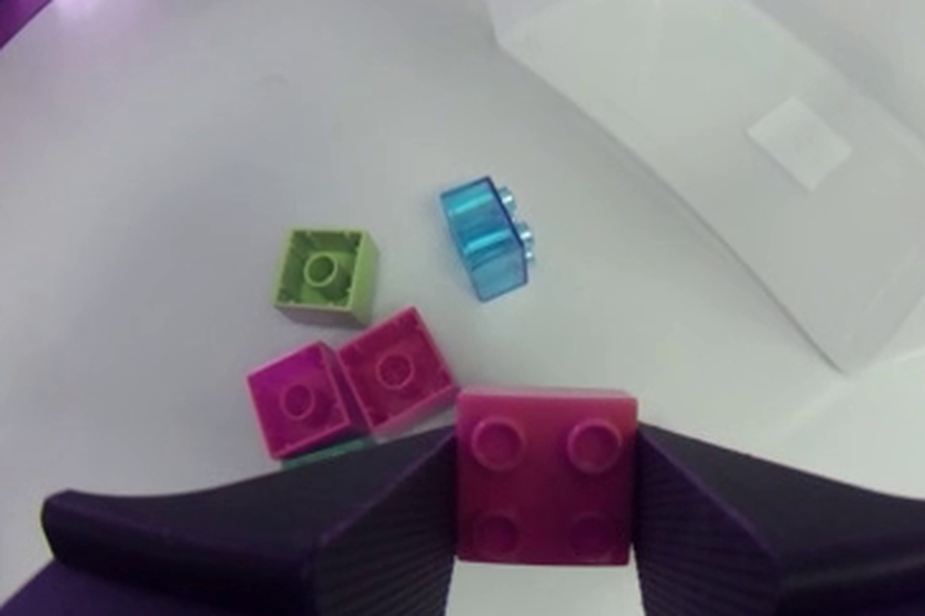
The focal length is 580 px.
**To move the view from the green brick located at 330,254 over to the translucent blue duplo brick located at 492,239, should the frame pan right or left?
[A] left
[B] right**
[B] right

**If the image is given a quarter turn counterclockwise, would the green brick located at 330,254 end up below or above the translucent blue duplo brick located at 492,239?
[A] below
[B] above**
[A] below

